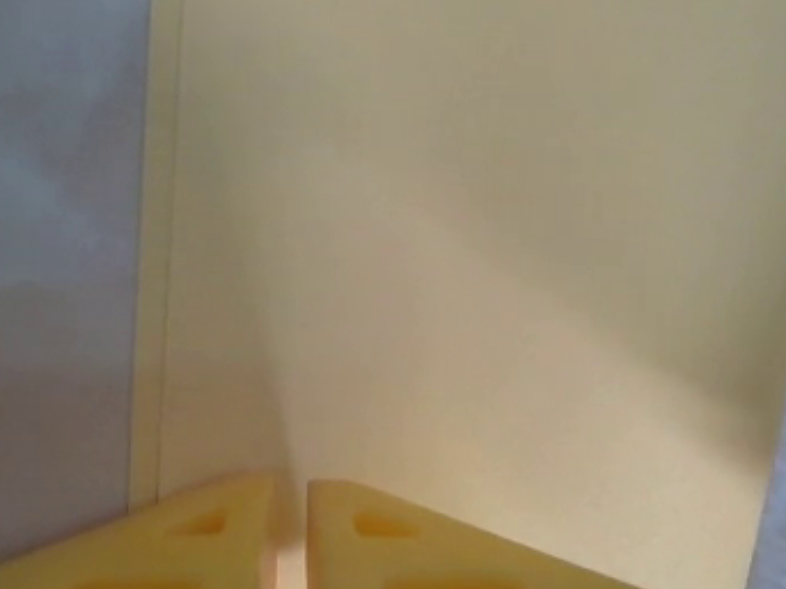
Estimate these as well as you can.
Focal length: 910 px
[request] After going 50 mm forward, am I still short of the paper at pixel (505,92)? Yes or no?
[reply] no
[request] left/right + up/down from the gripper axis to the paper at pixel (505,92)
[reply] right: 25 mm, up: 36 mm
